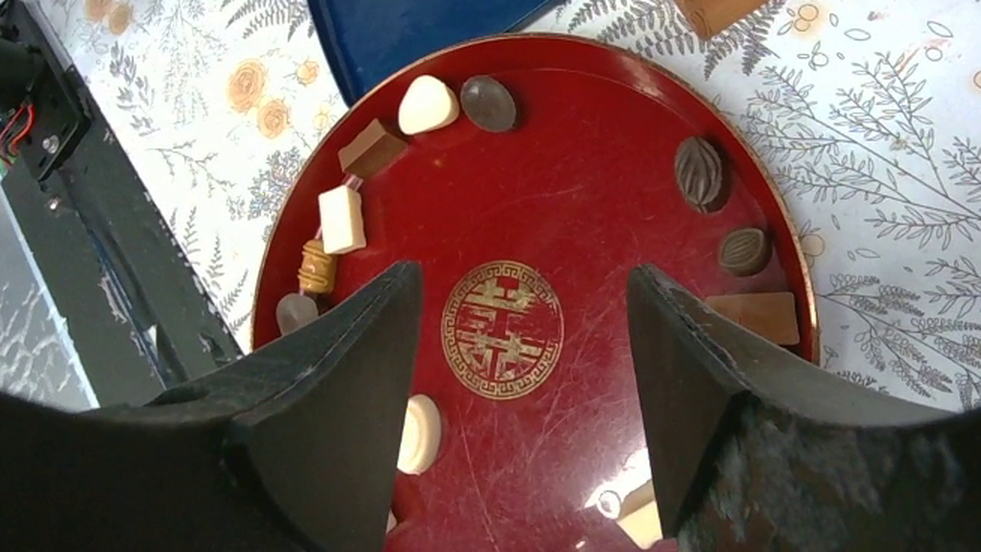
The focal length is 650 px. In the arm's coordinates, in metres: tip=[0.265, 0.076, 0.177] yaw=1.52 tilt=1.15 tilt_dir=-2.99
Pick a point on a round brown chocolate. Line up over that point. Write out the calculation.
Round brown chocolate: pixel (699, 162)
Spot straight below the gripper: (678, 313)
Gap right in the image ~ 0.017 m
Gap up in the image ~ 0.065 m
Image right, in the arm's axes = (cos(yaw), sin(yaw)) = (cos(1.52), sin(1.52)) = (0.051, 0.999)
Image up, in the arm's axes = (-sin(yaw), cos(yaw)) = (-0.999, 0.051)
Move = gap right * image right + gap up * image up = 0.017 * (0.051, 0.999) + 0.065 * (-0.999, 0.051) = (-0.064, 0.020) m
Goal = tip + move = (0.265, 0.076) + (-0.064, 0.020) = (0.201, 0.096) m
Length of the move = sqrt((-0.064)**2 + 0.020**2) = 0.067 m
Lined up before moving (within 0.02 m)? 0.067 >= 0.02, so no
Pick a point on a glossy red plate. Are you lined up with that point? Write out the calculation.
Glossy red plate: pixel (527, 210)
Spot straight below the gripper: (678, 313)
Gap right in the image ~ -0.075 m
Gap up in the image ~ 0.055 m
Image right, in the arm's axes = (cos(yaw), sin(yaw)) = (cos(1.52), sin(1.52)) = (0.051, 0.999)
Image up, in the arm's axes = (-sin(yaw), cos(yaw)) = (-0.999, 0.051)
Move = gap right * image right + gap up * image up = -0.075 * (0.051, 0.999) + 0.055 * (-0.999, 0.051) = (-0.059, -0.072) m
Goal = tip + move = (0.265, 0.076) + (-0.059, -0.072) = (0.206, 0.004) m
Length of the move = sqrt((-0.059)**2 + (-0.072)**2) = 0.093 m
Lined up (within 0.02 m)? 0.093 >= 0.02, so no
